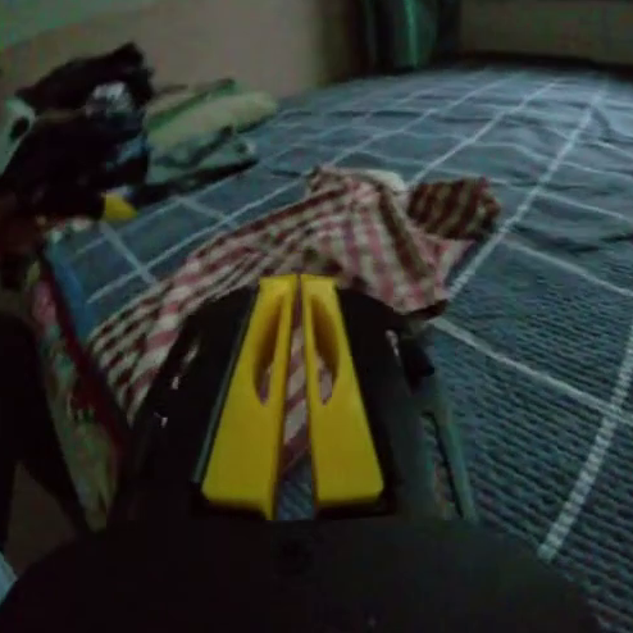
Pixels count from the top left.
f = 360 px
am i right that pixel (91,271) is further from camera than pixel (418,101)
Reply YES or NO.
NO
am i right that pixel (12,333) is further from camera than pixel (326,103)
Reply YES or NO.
NO
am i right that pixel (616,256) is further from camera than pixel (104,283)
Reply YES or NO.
NO
